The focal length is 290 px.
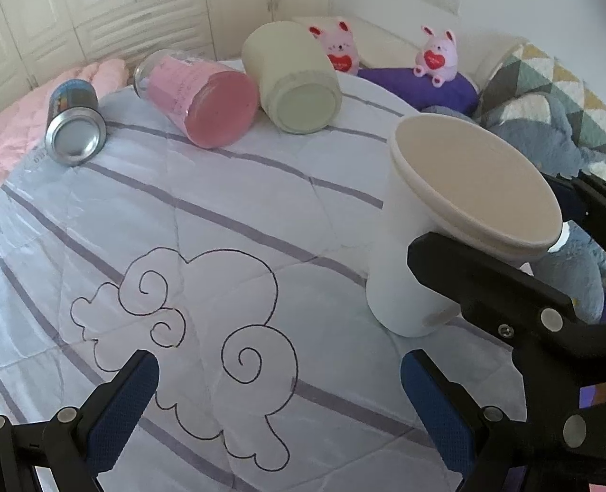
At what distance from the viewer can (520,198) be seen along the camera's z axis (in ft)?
0.322

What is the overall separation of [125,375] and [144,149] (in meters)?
0.206

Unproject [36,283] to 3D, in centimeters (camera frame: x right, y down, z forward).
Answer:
(-19.4, 2.3, 14.7)

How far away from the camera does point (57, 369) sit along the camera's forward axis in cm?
11.7

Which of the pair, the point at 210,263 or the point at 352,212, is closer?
the point at 210,263

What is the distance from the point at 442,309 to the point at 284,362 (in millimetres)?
77

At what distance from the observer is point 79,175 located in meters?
0.204

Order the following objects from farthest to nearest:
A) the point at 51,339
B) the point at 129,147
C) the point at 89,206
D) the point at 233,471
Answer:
the point at 129,147 > the point at 89,206 > the point at 51,339 > the point at 233,471

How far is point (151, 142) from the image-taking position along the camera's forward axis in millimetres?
223

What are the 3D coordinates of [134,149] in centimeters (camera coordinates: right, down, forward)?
(-14.7, -8.9, 21.9)

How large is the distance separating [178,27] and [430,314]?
190.0 cm

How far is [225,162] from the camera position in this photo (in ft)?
0.682

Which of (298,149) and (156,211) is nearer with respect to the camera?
(156,211)

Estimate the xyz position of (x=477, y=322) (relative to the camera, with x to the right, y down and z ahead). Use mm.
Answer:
(48, 20, 68)

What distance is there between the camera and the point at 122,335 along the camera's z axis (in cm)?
13.4

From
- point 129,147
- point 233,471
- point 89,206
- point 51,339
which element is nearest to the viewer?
point 233,471

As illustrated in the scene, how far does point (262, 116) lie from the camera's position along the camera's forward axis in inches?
9.39

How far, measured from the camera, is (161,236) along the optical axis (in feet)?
0.560

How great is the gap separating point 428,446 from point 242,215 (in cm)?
17.0

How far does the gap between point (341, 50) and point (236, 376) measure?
577 millimetres

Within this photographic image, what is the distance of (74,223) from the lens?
0.176 meters

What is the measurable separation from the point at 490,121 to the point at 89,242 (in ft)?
2.611

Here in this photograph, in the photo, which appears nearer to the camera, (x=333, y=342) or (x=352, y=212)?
(x=333, y=342)
